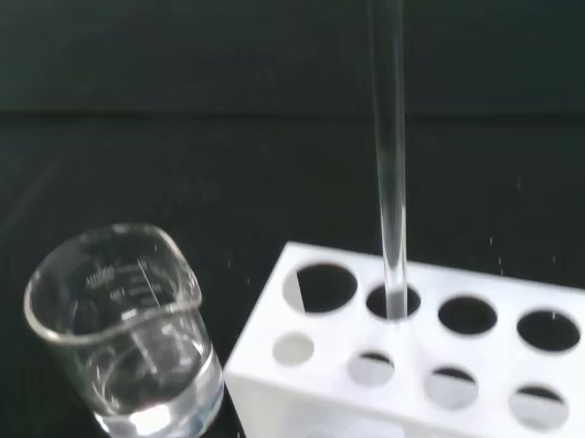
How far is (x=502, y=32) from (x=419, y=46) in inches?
2.73

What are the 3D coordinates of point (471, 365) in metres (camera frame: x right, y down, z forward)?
(0.064, 0.053, 0.245)

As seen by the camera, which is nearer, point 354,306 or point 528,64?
point 354,306

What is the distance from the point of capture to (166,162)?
0.51m

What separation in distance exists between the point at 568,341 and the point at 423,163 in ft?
0.53

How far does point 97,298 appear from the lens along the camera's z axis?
1.086 ft

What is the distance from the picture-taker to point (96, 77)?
61.4cm

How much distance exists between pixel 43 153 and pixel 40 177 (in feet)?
0.10

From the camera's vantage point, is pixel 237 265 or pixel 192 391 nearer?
pixel 192 391

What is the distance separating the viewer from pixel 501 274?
0.39 meters

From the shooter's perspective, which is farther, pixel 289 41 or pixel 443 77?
pixel 289 41

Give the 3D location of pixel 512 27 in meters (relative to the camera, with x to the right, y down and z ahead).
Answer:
(0.187, -0.164, 0.578)

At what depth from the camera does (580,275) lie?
14.86 inches

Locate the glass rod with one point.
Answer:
(390, 147)

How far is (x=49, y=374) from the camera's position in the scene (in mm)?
377

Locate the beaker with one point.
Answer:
(131, 350)

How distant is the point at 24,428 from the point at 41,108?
1.055ft

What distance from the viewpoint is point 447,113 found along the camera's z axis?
50.2 cm

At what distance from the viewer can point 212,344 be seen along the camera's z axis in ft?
1.23
